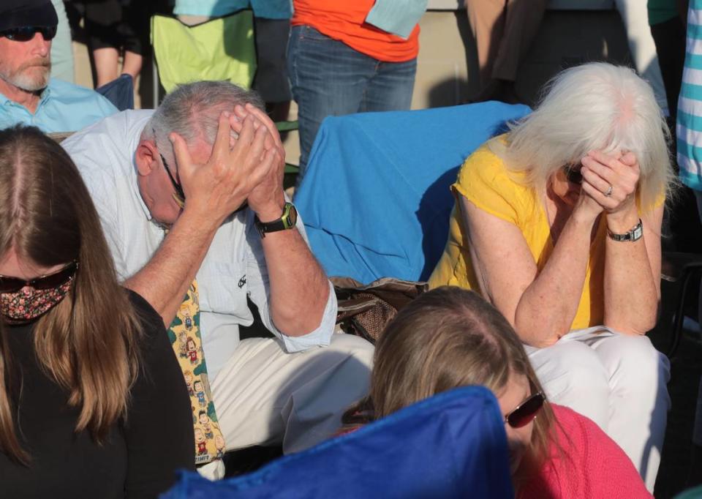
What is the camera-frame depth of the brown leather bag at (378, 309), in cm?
655.1
